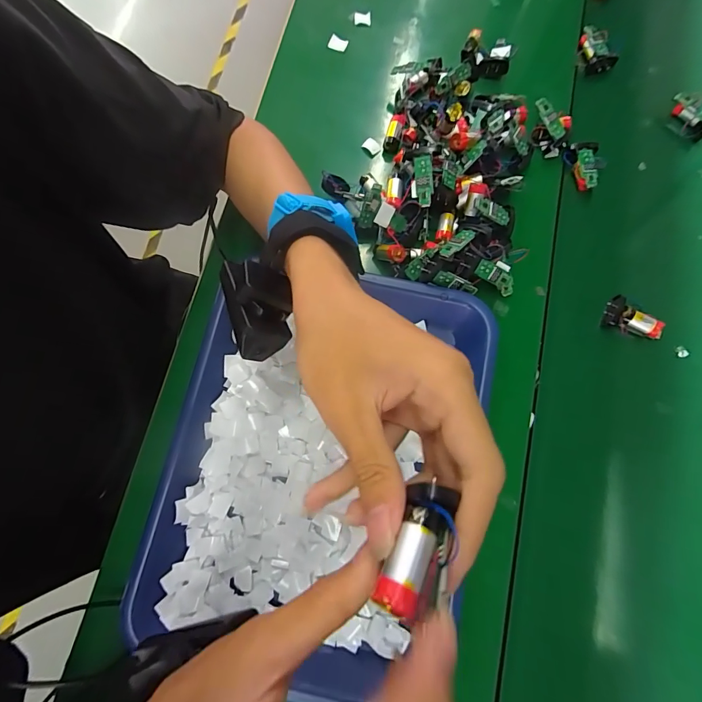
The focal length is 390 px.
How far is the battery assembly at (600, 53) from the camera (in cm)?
44.0
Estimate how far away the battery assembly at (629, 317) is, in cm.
36.5
